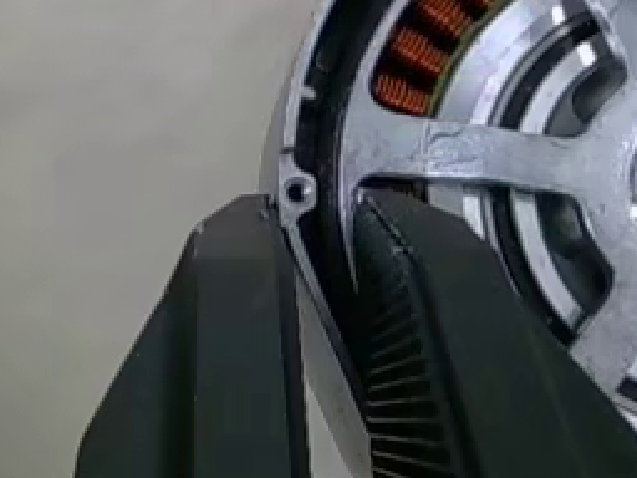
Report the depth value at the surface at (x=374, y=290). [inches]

3.5

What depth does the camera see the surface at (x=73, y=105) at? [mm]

140

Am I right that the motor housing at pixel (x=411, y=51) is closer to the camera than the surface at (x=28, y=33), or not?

yes

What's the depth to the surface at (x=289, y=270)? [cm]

8.1

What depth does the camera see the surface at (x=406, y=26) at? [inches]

4.2

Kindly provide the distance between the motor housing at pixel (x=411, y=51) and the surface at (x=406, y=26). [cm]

0.3

